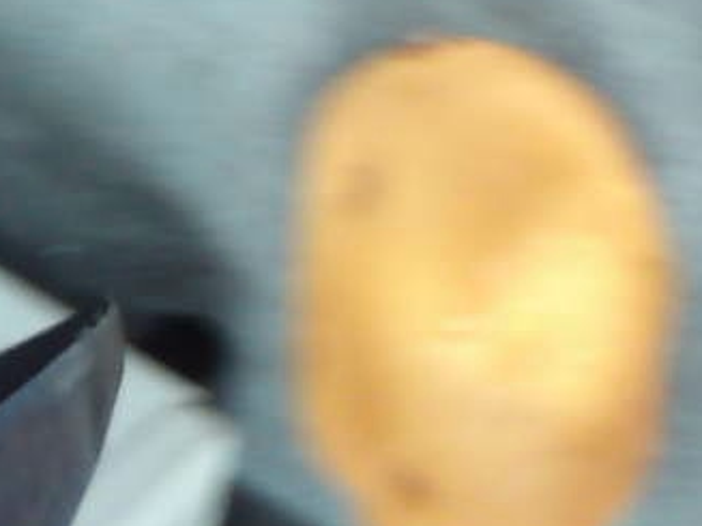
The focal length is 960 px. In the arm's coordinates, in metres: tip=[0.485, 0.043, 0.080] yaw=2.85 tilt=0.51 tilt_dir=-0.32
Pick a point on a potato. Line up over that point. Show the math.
Potato: pixel (486, 275)
Going straight down, the gripper lands at: (489, 294)
Gap right in the image ~ -0.002 m
Gap up in the image ~ 0.003 m
Image right, in the arm's axes = (cos(yaw), sin(yaw)) = (cos(2.85), sin(2.85)) = (-0.958, 0.287)
Image up, in the arm's axes = (-sin(yaw), cos(yaw)) = (-0.287, -0.958)
Move = gap right * image right + gap up * image up = -0.002 * (-0.958, 0.287) + 0.003 * (-0.287, -0.958) = (0.001, -0.003) m
Goal = tip + move = (0.485, 0.043) + (0.001, -0.003) = (0.486, 0.040) m
Distance to move = sqrt(0.001**2 + (-0.003)**2) = 0.003 m
Lined up before the move (within 0.02 m)? 0.003 < 0.02, so yes
